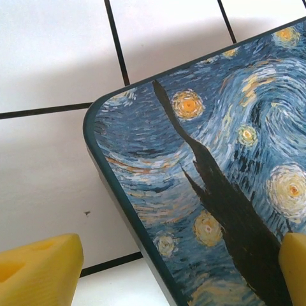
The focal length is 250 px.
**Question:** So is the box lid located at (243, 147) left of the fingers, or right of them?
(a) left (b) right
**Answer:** (b) right

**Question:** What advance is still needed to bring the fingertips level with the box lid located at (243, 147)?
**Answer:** 2.2 cm

